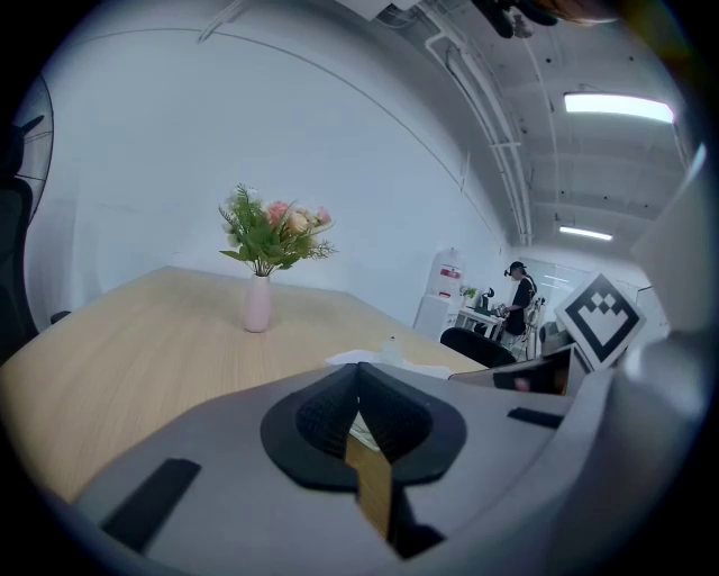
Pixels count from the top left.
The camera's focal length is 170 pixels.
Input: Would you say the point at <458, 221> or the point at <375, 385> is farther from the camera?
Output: the point at <458, 221>
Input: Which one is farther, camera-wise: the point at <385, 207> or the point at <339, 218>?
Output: the point at <385, 207>
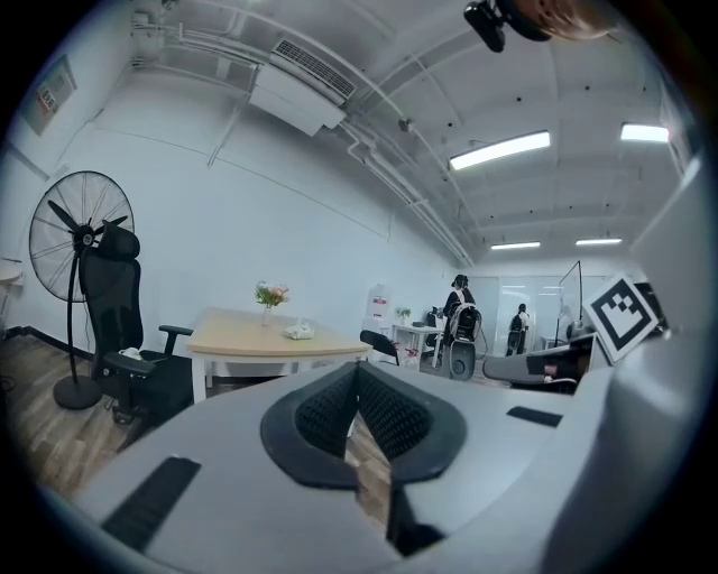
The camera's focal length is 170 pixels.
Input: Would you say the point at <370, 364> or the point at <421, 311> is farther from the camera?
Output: the point at <421, 311>
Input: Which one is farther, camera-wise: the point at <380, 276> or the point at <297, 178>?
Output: the point at <380, 276>
